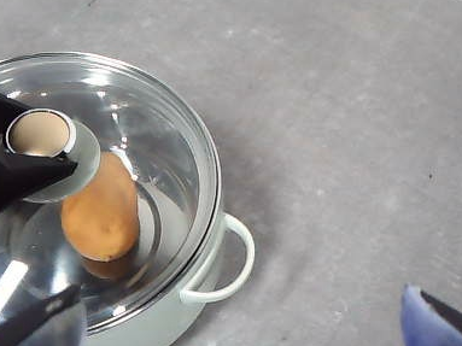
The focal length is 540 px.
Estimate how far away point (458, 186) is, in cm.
58.2
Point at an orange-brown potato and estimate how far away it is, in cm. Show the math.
Location: (100, 213)
Opposite edges: (76, 250), (133, 181)
Span in pixels = √((133 - 76)² + (250 - 181)²) = 89 px
Real span ≈ 7.1 cm
Distance from the camera = focal length × real span / span in pixels = 540 × 7.1 / 89 = 43.1 cm
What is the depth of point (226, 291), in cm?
38.5
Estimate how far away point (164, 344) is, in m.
0.444
